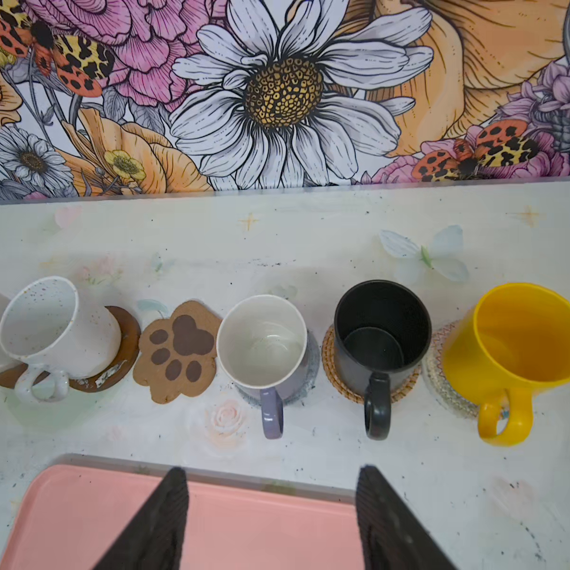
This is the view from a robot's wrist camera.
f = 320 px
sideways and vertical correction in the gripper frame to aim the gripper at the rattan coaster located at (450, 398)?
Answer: right: 19 cm / down: 14 cm
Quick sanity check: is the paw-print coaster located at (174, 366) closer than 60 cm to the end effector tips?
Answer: yes
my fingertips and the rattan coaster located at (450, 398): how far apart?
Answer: around 30 cm
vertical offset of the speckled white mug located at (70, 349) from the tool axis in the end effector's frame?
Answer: down: 10 cm
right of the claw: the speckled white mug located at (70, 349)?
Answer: no
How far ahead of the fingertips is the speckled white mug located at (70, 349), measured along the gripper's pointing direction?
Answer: around 22 cm
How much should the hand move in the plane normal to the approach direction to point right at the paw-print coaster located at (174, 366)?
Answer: left: 12 cm / down: 16 cm
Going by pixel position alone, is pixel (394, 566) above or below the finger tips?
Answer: below
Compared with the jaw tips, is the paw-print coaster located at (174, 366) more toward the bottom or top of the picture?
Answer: top
